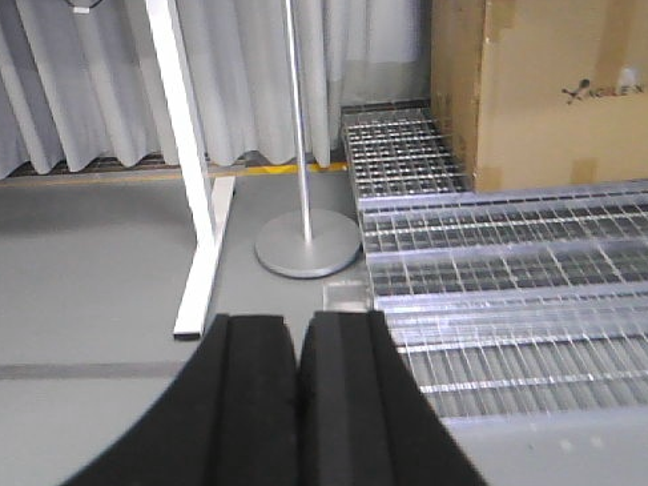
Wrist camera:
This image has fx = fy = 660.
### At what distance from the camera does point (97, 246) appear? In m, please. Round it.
1.7 m.

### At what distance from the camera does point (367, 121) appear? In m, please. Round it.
1.8 m.

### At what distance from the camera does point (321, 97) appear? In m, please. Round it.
1.9 m.

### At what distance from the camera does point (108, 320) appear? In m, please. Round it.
1.5 m.

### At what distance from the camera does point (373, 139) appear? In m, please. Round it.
1.7 m.

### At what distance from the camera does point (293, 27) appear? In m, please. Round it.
1.4 m.

